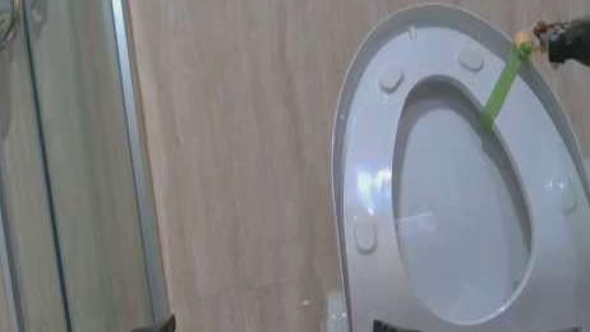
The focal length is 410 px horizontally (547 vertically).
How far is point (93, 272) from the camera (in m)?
0.820
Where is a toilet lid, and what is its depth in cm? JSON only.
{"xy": [469, 227], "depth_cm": 69.8}
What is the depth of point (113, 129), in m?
0.970
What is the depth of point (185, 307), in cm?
104.7
